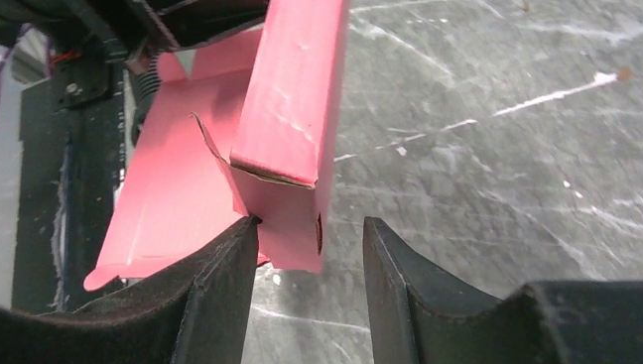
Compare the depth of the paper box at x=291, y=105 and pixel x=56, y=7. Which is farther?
pixel x=56, y=7

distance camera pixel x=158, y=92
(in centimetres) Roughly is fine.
Roughly 26cm from the viewpoint.

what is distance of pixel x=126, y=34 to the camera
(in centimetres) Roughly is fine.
20cm.

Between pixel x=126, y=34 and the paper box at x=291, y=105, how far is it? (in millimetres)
Somewhere around 122mm.

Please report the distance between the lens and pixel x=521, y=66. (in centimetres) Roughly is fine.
Around 34cm.

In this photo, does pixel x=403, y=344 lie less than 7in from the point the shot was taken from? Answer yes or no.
Yes

